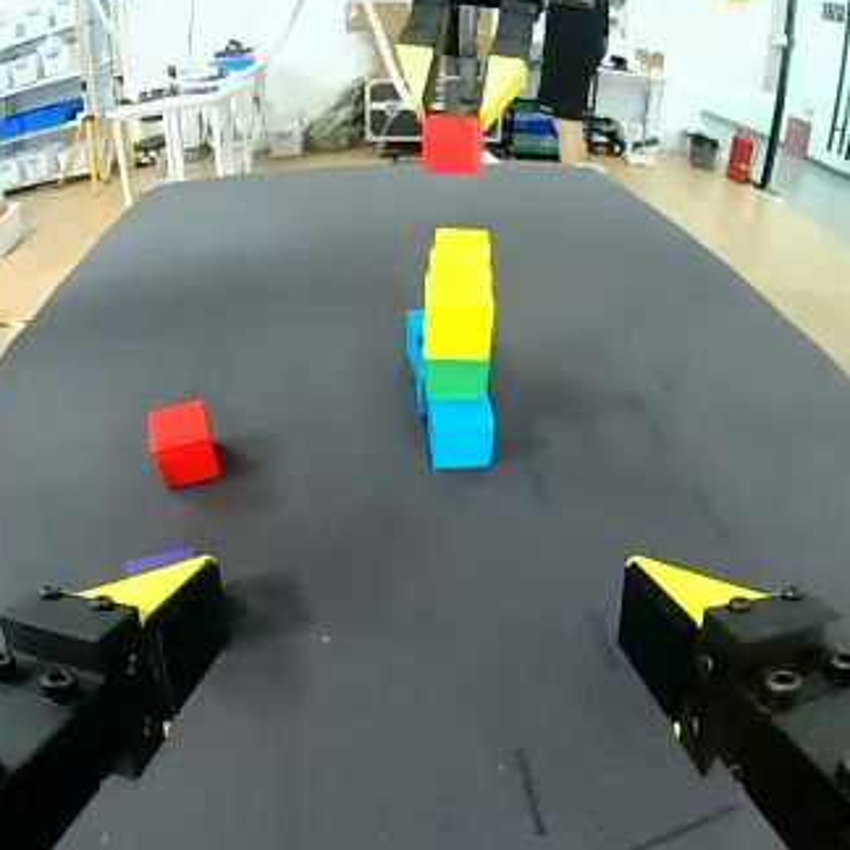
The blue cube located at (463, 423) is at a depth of 27.0 centimeters.
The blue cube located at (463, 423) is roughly 3.2 centimeters across.
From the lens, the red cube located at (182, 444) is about 24.6 centimeters away.
